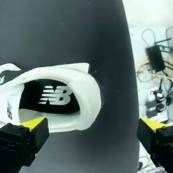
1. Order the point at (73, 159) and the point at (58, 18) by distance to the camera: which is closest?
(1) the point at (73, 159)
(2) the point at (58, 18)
2
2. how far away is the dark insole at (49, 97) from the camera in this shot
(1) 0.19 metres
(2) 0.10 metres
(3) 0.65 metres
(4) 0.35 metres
1
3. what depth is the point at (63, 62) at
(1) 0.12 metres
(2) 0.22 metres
2
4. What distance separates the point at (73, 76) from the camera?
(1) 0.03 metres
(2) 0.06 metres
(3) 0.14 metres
3
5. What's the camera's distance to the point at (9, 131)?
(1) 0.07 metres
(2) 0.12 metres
1
